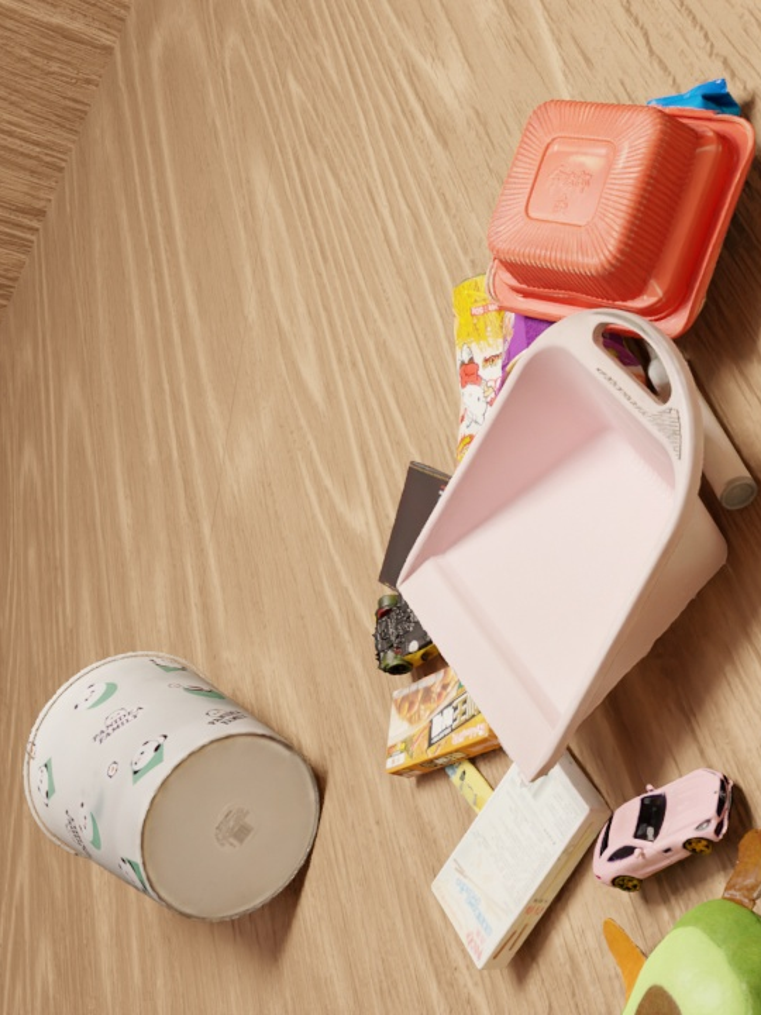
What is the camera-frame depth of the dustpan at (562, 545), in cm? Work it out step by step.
Edges: (692, 376), (447, 663)
True size across the line of sight ≈ 25.6 cm
Size in pixels = √((692 - 447)² + (663 - 376)²) = 377 px
Focal length ≈ 1290 px
Depth = focal length · true size / size in pixels = 1290 · 25.6 / 377 = 87.6 cm
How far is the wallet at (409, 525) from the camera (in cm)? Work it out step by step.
Edges: (431, 467), (379, 582)
True size across the line of sight ≈ 11.7 cm
Size in pixels = √((431 - 379)² + (582 - 467)²) = 126 px
Depth = focal length · true size / size in pixels = 1290 · 11.7 / 126 = 119.8 cm
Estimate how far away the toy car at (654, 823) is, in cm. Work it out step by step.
Edges: (592, 864), (734, 788)
True size across the line of sight ≈ 10.4 cm
Size in pixels = √((734 - 592)² + (864 - 788)²) = 161 px
Depth = focal length · true size / size in pixels = 1290 · 10.4 / 161 = 83.3 cm
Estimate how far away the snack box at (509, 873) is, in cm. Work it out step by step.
Edges: (580, 765), (458, 939)
True size across the line of sight ≈ 15.6 cm
Size in pixels = √((580 - 458)² + (939 - 765)²) = 213 px
Depth = focal length · true size / size in pixels = 1290 · 15.6 / 213 = 94.5 cm
